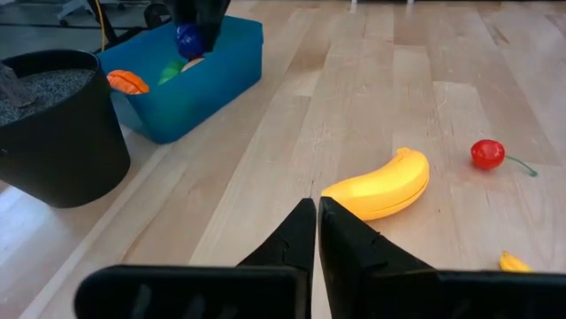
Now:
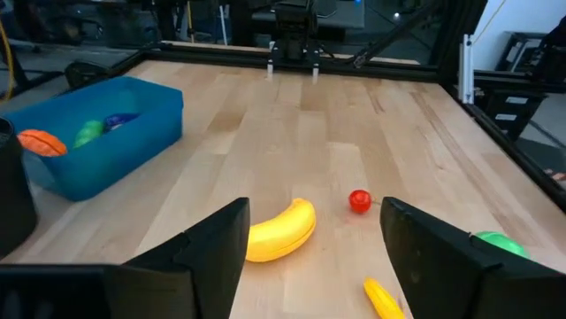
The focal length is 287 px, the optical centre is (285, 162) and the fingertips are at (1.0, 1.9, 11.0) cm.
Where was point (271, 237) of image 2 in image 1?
[375, 192]
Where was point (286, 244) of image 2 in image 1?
[393, 202]
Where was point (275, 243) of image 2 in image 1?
[380, 200]
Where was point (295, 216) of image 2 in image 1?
[404, 169]
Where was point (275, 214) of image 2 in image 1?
[377, 166]
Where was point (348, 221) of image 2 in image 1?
[469, 179]
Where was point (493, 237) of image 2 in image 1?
out of view
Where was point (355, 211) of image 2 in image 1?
[478, 166]
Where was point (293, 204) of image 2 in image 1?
[398, 154]
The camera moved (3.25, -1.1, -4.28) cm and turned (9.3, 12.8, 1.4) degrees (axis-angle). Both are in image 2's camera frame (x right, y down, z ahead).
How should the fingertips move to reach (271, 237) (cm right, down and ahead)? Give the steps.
In image 1: (375, 192)
Lens distortion: small
Without the rotation = (375, 192) rotated by (-9.3, -12.8, -1.4) degrees = (311, 237)
Shift in x = 311 - 271 = 40 px
Pixels from centre = 311 - 285 = 26 px
Depth = (focal length * move right - pixels from centre * move ahead) / shift = (287 * 3.25 - 26 * (-4.28)) / 40 = (932.75 - (-111.28)) / 40 = 1044.03 / 40 = 26.1 cm
Right of the camera = (x - centre x) * depth / focal length = (271 - 285) * 26.1 / 287 = -1.3 cm
Down from the camera = (y - centre y) * depth / focal length = (237 - 162) * 26.1 / 287 = 6.8 cm
Offset = (right, down, depth) - fingertips = (-1.3, 6.8, 26.1) - (1.0, 1.9, 11.0) = (-2.3, 4.9, 15.1) cm
Between the fingers? no
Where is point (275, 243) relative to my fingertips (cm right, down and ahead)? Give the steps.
In image 1: (380, 200)
Lens distortion: small
Without the rotation = (380, 200) rotated by (-9.3, -12.8, -1.4) degrees = (316, 244)
Shift in x = 316 - 275 = 41 px
Pixels from centre = 316 - 285 = 31 px
Depth = (focal length * move right - pixels from centre * move ahead) / shift = (287 * 3.25 - 31 * (-4.28)) / 41 = (932.75 - (-132.68)) / 41 = 1065.43 / 41 = 26.0 cm
Right of the camera = (x - centre x) * depth / focal length = (275 - 285) * 26.0 / 287 = -0.9 cm
Down from the camera = (y - centre y) * depth / focal length = (243 - 162) * 26.0 / 287 = 7.3 cm
Offset = (right, down, depth) - fingertips = (-0.9, 7.3, 26.0) - (1.0, 1.9, 11.0) = (-1.9, 5.4, 15.0) cm
Between the fingers? no
